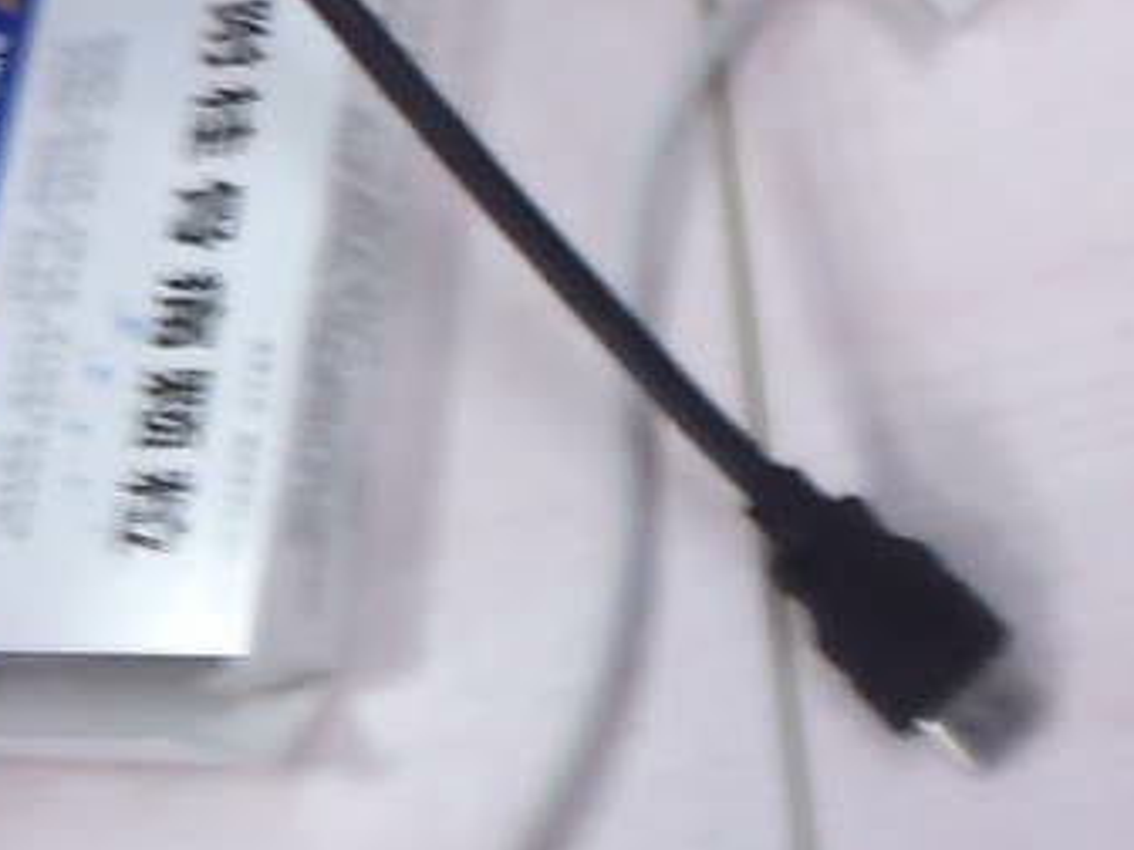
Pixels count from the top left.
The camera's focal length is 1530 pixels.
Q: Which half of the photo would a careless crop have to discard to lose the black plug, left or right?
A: Right
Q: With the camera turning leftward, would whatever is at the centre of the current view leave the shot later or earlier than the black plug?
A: Later
